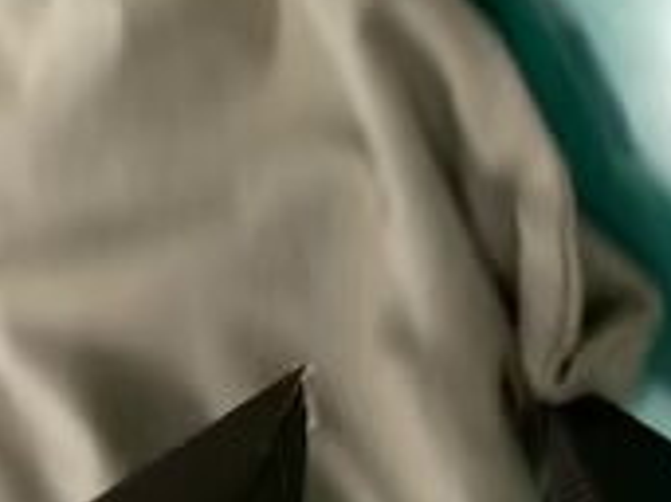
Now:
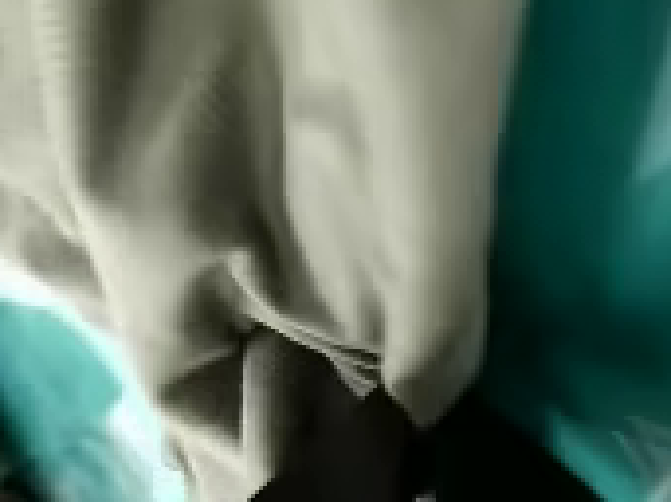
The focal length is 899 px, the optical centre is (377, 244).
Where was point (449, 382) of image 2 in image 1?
moved
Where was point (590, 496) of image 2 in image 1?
on the gripper
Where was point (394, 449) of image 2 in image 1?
on the gripper
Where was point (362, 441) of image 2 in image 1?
on the gripper
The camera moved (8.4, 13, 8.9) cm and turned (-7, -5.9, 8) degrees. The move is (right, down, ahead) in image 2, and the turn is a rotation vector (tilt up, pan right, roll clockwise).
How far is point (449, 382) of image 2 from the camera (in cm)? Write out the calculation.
In image 1: it moved, so can't triangulate
Estimated depth ≈ 16.9 cm
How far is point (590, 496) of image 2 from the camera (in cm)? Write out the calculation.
In image 1: it moves with the camera, so can't triangulate
Estimated depth ≈ 13.3 cm
